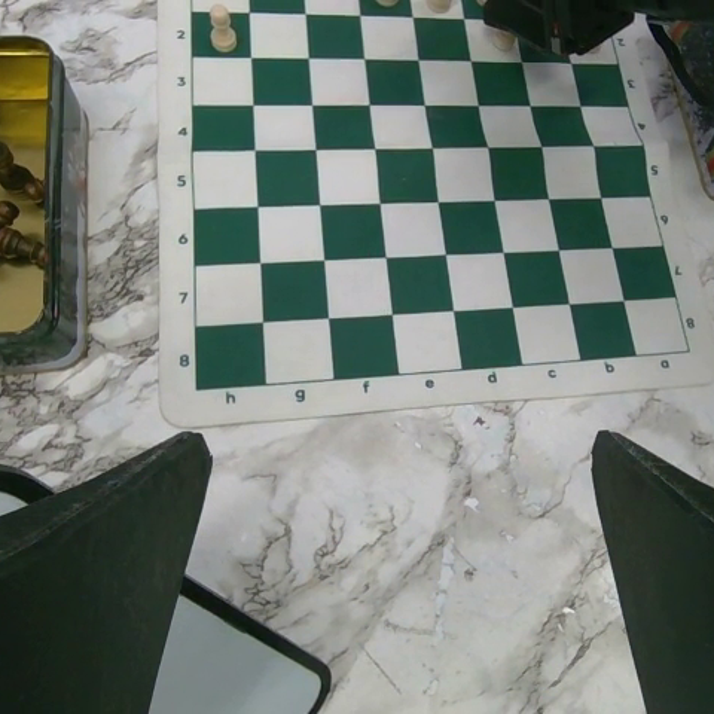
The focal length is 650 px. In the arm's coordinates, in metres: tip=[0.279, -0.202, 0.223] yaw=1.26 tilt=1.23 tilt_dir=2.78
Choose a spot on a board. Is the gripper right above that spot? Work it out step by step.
Board: pixel (426, 256)
Going straight down, the gripper lands at: (355, 535)
Error right in the picture ≈ 0.037 m
Error up in the picture ≈ 0.165 m
Picture right, in the arm's axes = (cos(yaw), sin(yaw)) = (cos(1.26), sin(1.26)) = (0.306, 0.952)
Picture up, in the arm's axes = (-sin(yaw), cos(yaw)) = (-0.952, 0.306)
Move = error right × picture right + error up × picture up = 0.037 × (0.306, 0.952) + 0.165 × (-0.952, 0.306) = (-0.146, 0.086) m
Goal = tip + move = (0.279, -0.202) + (-0.146, 0.086) = (0.133, -0.116) m
Length of the move = √((-0.146)² + 0.086²) = 0.169 m
Lined up (within 0.02 m)? 0.169 ≥ 0.02, so no
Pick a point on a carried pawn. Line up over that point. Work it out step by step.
Carried pawn: pixel (225, 36)
Going straight down, the gripper lands at: (355, 535)
Error right in the picture ≈ -0.096 m
Error up in the picture ≈ 0.307 m
Picture right, in the arm's axes = (cos(yaw), sin(yaw)) = (cos(1.26), sin(1.26)) = (0.306, 0.952)
Picture up, in the arm's axes = (-sin(yaw), cos(yaw)) = (-0.952, 0.306)
Move = error right × picture right + error up × picture up = -0.096 × (0.306, 0.952) + 0.307 × (-0.952, 0.306) = (-0.322, 0.003) m
Goal = tip + move = (0.279, -0.202) + (-0.322, 0.003) = (-0.043, -0.199) m
Length of the move = √((-0.322)² + 0.003²) = 0.322 m
Lined up before moving (within 0.02 m)? 0.322 ≥ 0.02, so no
